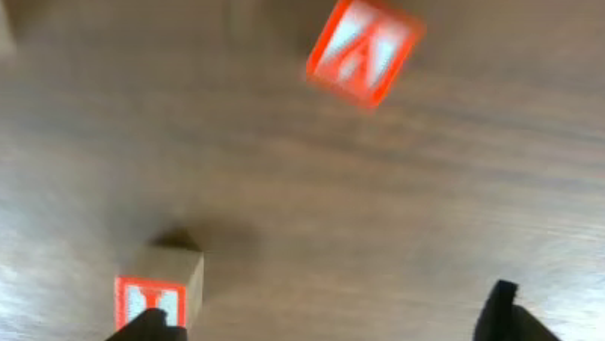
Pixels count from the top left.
Query: Guess how far point (100, 230) is from the lens.
Result: 23.3 centimetres
Query: depth from camera for point (308, 122)
Result: 21.1 centimetres
Query: Estimate the distance from the camera to point (483, 151).
Result: 21.0 centimetres
Query: Has point (121, 107) got more than 9 centimetres of space between it and the camera?
Result: yes
Query: Could you estimate how far point (602, 24) is from the camera?
Result: 19.1 centimetres
Query: From the camera, how far is point (141, 118)?
Result: 21.5 centimetres
